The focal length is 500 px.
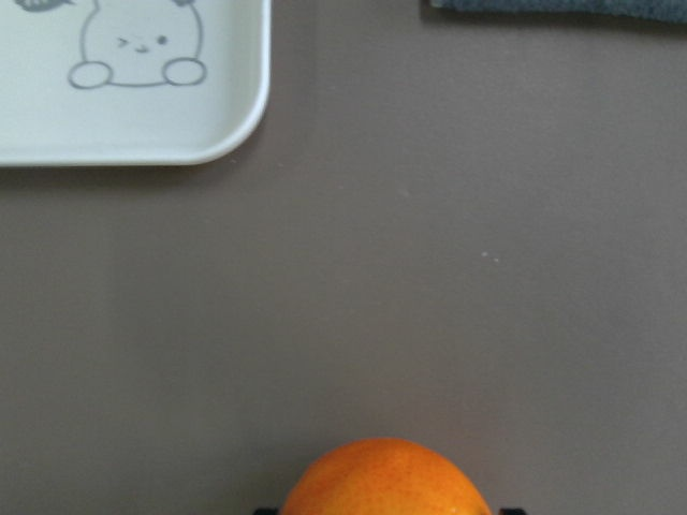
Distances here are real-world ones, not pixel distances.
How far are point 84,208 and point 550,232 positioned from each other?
0.188m

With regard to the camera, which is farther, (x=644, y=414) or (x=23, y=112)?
(x=23, y=112)

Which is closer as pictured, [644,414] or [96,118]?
[644,414]

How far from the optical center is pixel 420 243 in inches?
7.60

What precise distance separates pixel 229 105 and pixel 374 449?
0.465ft

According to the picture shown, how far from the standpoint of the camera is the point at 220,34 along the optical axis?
205mm

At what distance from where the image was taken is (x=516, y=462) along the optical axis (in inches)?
7.22

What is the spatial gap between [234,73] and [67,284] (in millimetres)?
111

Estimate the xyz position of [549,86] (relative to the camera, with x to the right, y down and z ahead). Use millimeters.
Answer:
(80, -66, 194)

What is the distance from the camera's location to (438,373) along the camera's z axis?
189mm

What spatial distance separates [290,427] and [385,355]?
4.6 centimetres

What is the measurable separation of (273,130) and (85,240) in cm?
9.0

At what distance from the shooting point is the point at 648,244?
0.186 metres

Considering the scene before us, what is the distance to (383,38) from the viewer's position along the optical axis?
20.1cm

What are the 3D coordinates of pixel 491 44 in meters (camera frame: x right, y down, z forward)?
(0.058, -0.084, 0.197)

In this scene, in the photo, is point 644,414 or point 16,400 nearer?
point 644,414

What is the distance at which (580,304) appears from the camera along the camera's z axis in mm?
186

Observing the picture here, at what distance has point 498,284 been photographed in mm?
189

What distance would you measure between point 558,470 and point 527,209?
0.320 feet

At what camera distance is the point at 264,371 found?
0.195 meters

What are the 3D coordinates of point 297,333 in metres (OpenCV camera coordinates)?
(-0.018, 0.030, 0.195)
